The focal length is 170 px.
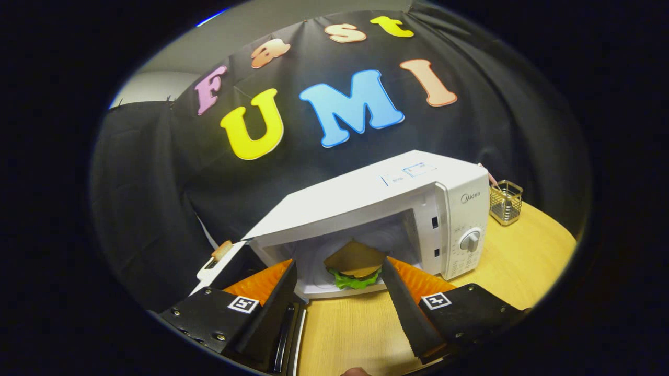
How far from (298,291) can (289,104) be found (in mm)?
715

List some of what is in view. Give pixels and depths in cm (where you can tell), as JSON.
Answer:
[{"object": "white microwave", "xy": [413, 203], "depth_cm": 18.8}, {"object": "small wire basket", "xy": [505, 201]}, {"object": "burger", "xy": [355, 266], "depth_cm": 27.9}, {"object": "wooden table", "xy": [350, 329]}]

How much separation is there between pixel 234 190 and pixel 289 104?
0.511 meters

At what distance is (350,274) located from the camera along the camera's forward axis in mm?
262

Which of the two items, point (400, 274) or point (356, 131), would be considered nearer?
point (400, 274)

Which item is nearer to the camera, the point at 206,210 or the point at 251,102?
the point at 251,102

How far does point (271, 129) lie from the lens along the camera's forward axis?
2.026ft

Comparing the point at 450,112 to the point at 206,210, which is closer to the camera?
the point at 450,112

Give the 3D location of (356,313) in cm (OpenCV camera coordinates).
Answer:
(3.3, 25.9, 24.7)

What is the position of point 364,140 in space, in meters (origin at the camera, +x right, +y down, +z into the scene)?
(0.091, -0.228, 0.598)

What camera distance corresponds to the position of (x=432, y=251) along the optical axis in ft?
0.729

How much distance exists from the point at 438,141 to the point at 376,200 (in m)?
0.562

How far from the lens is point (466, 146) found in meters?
0.544

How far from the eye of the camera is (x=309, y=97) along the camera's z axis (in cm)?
55.8

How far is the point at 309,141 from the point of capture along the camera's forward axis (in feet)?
2.036

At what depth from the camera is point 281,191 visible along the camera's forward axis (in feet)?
2.269

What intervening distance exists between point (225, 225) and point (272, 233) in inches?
30.03

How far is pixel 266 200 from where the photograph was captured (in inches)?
27.86
